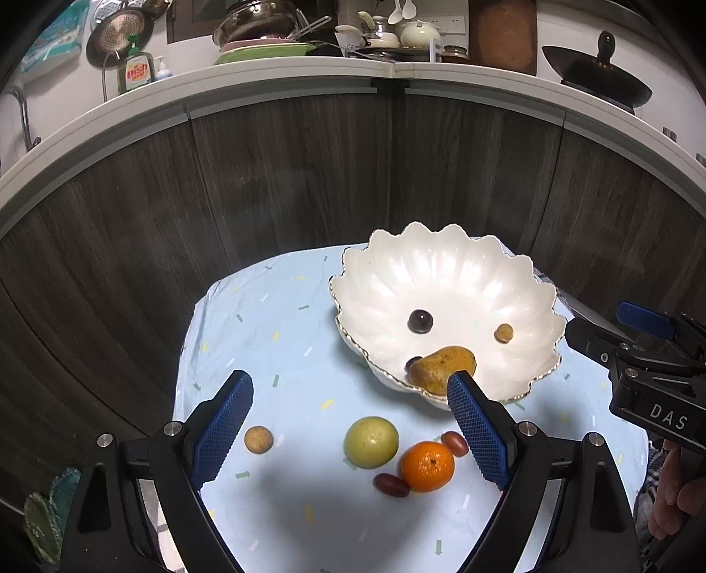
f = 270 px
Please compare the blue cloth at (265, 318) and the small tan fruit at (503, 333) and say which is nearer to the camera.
the small tan fruit
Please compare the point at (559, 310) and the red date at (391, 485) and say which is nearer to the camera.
the red date at (391, 485)
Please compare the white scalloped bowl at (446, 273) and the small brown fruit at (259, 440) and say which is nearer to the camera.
the small brown fruit
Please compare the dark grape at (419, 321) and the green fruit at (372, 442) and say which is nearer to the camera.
the green fruit
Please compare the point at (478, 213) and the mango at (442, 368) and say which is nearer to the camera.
the mango at (442, 368)
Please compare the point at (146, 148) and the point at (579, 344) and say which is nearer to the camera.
the point at (579, 344)
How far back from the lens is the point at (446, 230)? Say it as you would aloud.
fifteen inches
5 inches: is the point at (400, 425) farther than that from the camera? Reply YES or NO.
YES
